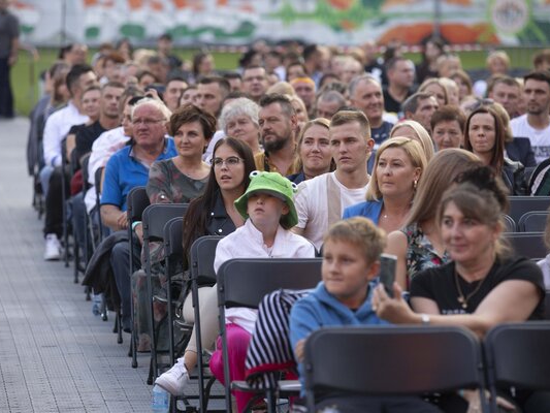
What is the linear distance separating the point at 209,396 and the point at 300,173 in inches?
124

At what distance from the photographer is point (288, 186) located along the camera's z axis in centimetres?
1329

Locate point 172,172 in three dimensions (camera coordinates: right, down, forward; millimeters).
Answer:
(-687, -226, 17072)

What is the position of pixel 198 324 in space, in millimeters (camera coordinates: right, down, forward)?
(-393, 608, 13074)

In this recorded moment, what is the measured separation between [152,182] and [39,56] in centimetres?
3405

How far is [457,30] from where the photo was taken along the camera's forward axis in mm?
52685

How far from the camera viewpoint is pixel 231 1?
51.3 m

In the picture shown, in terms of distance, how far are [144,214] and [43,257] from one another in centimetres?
950

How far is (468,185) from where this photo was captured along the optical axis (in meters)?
10.6

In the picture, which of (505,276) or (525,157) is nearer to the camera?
(505,276)

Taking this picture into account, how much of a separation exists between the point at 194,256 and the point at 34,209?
58.4ft

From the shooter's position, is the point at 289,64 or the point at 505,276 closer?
the point at 505,276

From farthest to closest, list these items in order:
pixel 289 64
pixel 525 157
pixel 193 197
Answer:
pixel 289 64 > pixel 525 157 > pixel 193 197

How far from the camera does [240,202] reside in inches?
532

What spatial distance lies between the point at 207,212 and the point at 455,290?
4.49 m

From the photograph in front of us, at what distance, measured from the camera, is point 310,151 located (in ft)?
54.7

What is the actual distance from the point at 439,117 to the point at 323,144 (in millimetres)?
2490

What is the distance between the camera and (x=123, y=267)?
17311 mm

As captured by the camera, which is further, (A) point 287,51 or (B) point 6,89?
(B) point 6,89

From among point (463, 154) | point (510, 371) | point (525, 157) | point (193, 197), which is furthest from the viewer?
point (525, 157)

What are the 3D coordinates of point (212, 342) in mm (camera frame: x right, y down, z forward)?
(-337, 727, 13601)

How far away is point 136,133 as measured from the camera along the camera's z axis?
1881 cm

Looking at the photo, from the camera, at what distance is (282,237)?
1342 cm
